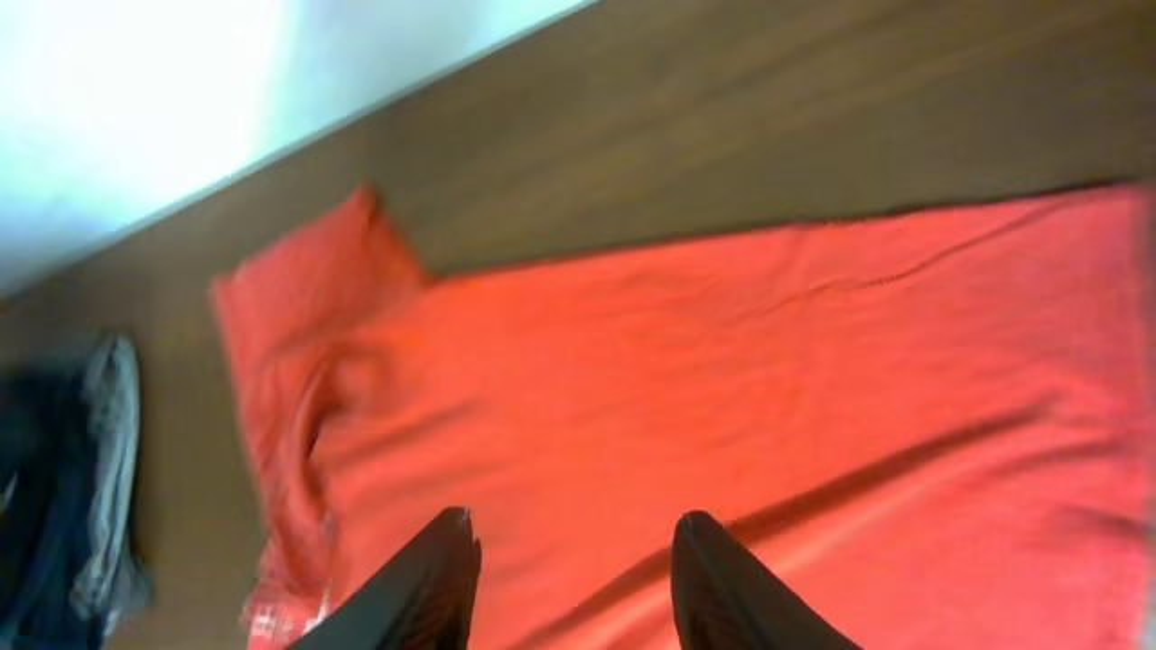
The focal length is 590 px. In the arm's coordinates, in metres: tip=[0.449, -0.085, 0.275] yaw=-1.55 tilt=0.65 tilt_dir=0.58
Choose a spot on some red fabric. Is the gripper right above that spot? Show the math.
Red fabric: at (860, 385)
Spot straight below the gripper: (750, 431)
Error right in the picture ≈ 0.062 m
Error up in the picture ≈ 0.028 m
Picture right, in the arm's axes = (cos(yaw), sin(yaw)) = (cos(-1.55), sin(-1.55)) = (0.021, -1.000)
Picture up, in the arm's axes = (-sin(yaw), cos(yaw)) = (1.000, 0.021)
Move = error right * picture right + error up * picture up = 0.062 * (0.021, -1.000) + 0.028 * (1.000, 0.021) = (0.029, -0.061) m
Goal = tip + move = (0.449, -0.085) + (0.029, -0.061) = (0.478, -0.146) m
Distance to move = sqrt(0.029^2 + (-0.061)^2) = 0.068 m
Lined up (within 0.02 m)? 0.068 >= 0.02, so no
